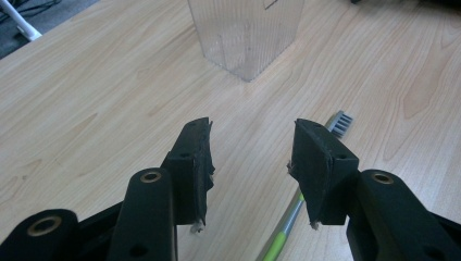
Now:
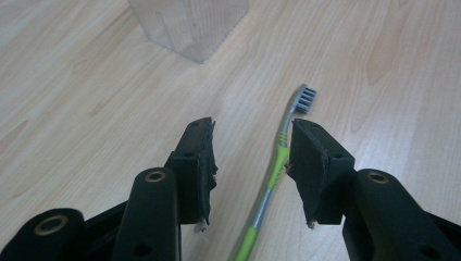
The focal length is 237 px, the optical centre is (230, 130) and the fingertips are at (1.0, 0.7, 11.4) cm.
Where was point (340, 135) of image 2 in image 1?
[372, 161]
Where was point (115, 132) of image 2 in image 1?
[168, 132]
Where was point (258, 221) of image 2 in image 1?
[288, 228]
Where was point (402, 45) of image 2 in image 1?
[442, 84]
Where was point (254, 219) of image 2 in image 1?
[285, 225]
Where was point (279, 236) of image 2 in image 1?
[306, 246]
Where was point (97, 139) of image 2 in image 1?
[151, 137]
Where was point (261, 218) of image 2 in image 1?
[291, 225]
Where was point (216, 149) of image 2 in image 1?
[254, 160]
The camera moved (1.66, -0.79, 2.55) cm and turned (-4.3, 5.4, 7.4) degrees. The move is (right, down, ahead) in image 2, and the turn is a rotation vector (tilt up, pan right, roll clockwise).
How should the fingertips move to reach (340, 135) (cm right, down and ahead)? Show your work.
Same point in image 1: (372, 161)
Lens distortion: small
With the camera's turn undone = (372, 161) rotated by (4.3, -5.4, -7.4) degrees = (344, 126)
Parallax in y = 126 - 135 = -9 px, too small to triangulate
Depth by eye ≈ 20.9 cm
Right of the camera = (x - centre x) * depth / focal length = (340 - 230) * 20.9 / 237 = 9.7 cm
Down from the camera = (y - centre y) * depth / focal length = (135 - 130) * 20.9 / 237 = 0.4 cm
Offset = (right, down, depth) - fingertips = (9.7, 0.4, 20.9) - (1.0, 0.7, 11.4) = (8.7, -0.3, 9.5) cm
If I closed now, would that point be between the fingertips? no
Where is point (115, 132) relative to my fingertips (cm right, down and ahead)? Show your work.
Same point in image 1: (168, 132)
Lens distortion: small
With the camera's turn undone = (168, 132) rotated by (4.3, -5.4, -7.4) degrees = (143, 124)
Parallax in x = 143 - 115 = 28 px
Pixels from centre = 143 - 230 = -87 px
Depth = (focal length * move right - pixels from centre * move ahead) / parallax = (237 * 1.66 - (-87) * 2.55) / 28 = (393.42 - (-221.85)) / 28 = 615.27 / 28 = 22.0 cm
Right of the camera = (x - centre x) * depth / focal length = (115 - 230) * 22.0 / 237 = -10.7 cm
Down from the camera = (y - centre y) * depth / focal length = (132 - 130) * 22.0 / 237 = 0.2 cm
Offset = (right, down, depth) - fingertips = (-10.7, 0.2, 22.0) - (1.0, 0.7, 11.4) = (-11.7, -0.5, 10.6) cm
If I closed now, would that point be between the fingertips? no
